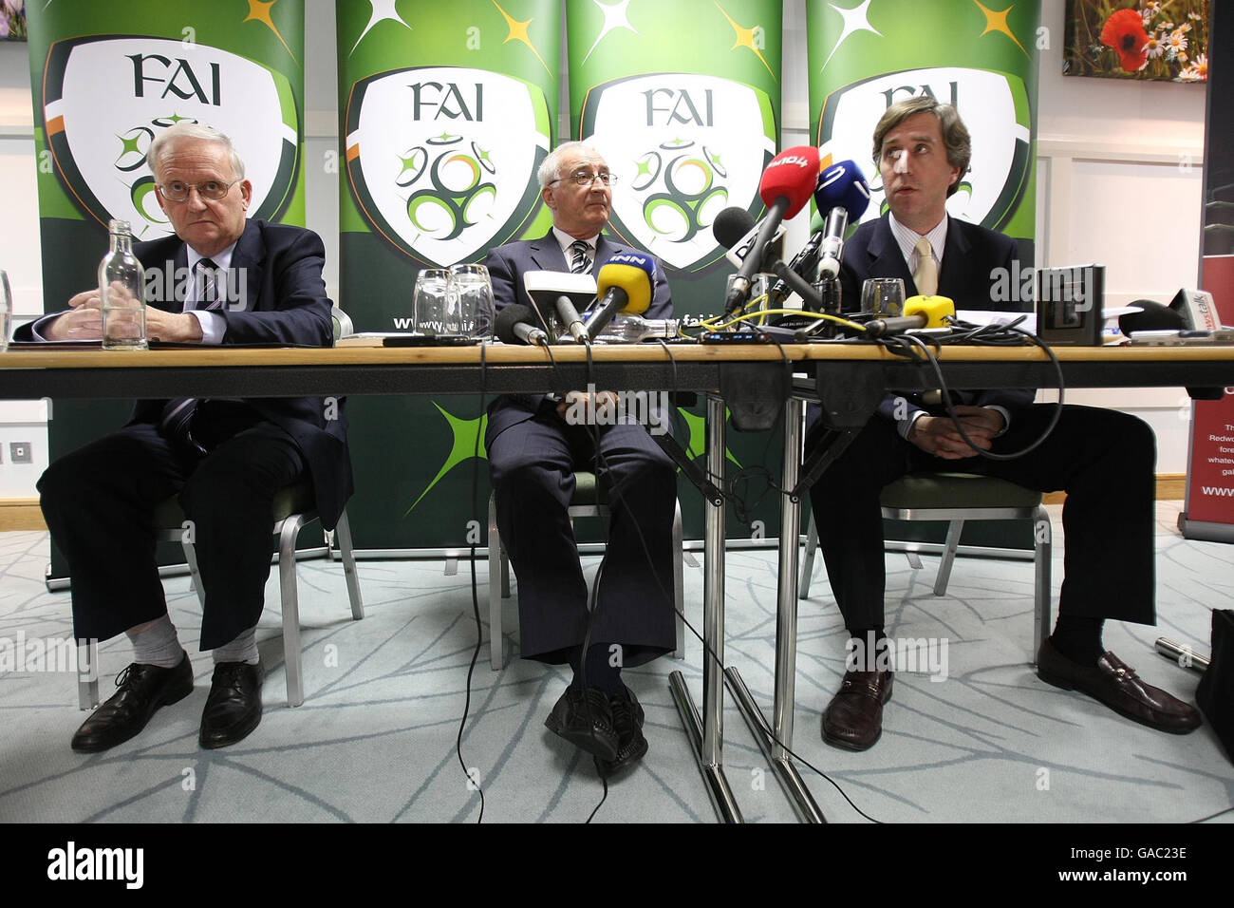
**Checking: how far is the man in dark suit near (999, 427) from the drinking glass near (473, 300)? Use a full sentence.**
The estimated distance from the drinking glass near (473, 300) to the man in dark suit near (999, 427) is 0.99 m.

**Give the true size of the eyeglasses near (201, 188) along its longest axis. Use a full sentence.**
The overall length of the eyeglasses near (201, 188) works out to 0.15 m.

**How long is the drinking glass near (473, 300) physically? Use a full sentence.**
The real-world length of the drinking glass near (473, 300) comes to approximately 0.12 m.

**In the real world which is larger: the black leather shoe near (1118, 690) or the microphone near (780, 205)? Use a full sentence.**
Judging true size, the larger of the black leather shoe near (1118, 690) and the microphone near (780, 205) is the black leather shoe.

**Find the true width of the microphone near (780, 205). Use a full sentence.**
The true width of the microphone near (780, 205) is 0.06 m.

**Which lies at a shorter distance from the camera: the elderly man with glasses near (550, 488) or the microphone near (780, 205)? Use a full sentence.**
For the elderly man with glasses near (550, 488) versus the microphone near (780, 205), closer to the camera is the microphone.

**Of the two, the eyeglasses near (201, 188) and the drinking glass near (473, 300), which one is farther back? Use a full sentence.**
Of the eyeglasses near (201, 188) and the drinking glass near (473, 300), the one sitting further away is the eyeglasses.

